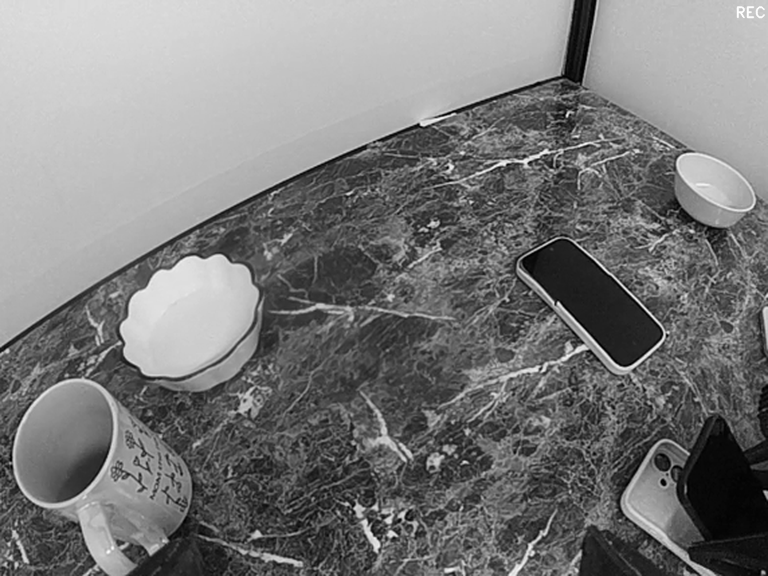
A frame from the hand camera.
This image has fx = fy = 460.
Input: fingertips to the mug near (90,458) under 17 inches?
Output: yes
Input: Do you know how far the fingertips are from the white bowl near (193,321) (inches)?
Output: 14.7 inches
